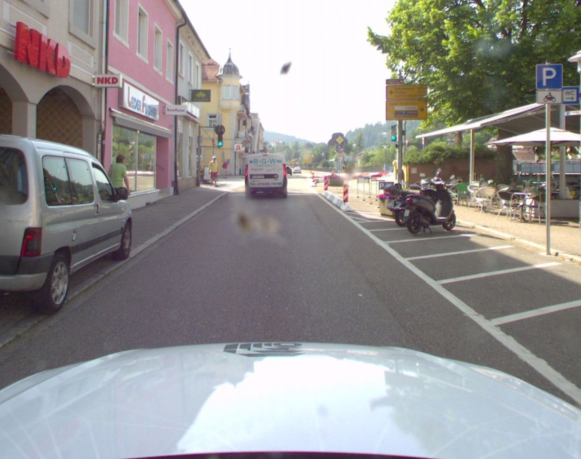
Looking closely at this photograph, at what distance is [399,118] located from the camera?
1033 inches

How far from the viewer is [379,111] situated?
87.3ft

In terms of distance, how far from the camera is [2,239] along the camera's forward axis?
4.32 meters

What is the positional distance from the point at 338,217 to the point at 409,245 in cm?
424

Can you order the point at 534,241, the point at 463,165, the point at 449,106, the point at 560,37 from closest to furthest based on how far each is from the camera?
1. the point at 534,241
2. the point at 560,37
3. the point at 449,106
4. the point at 463,165

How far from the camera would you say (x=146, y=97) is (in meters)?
14.9

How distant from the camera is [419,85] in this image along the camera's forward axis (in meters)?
25.8

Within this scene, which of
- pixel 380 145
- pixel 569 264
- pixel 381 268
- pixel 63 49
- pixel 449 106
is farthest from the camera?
pixel 380 145

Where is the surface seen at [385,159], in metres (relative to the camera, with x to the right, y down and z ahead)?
(10.15, -7.74, 52.79)

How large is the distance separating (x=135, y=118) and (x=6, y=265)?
1079cm

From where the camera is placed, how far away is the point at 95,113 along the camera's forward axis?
429 inches

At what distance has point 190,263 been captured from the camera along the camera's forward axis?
288 inches

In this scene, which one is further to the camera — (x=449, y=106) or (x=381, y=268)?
(x=449, y=106)

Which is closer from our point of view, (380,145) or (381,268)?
(381,268)

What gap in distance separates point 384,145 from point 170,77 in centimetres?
3679

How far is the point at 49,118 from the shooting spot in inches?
427

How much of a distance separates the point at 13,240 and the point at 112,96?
358 inches

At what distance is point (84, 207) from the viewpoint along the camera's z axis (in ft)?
17.9

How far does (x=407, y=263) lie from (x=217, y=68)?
4907 centimetres

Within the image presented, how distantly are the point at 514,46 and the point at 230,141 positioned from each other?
36015mm

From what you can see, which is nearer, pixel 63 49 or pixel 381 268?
pixel 381 268

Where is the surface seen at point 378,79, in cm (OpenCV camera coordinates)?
(476, -819, 2596)

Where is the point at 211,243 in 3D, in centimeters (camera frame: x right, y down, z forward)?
(-154, 23, 903)
